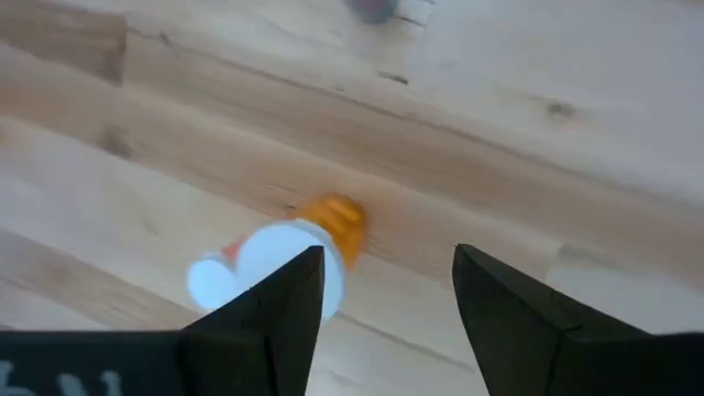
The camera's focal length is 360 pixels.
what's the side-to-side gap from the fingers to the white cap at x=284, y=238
3.8 centimetres to the left
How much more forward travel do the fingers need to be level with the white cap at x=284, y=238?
around 2.6 centimetres
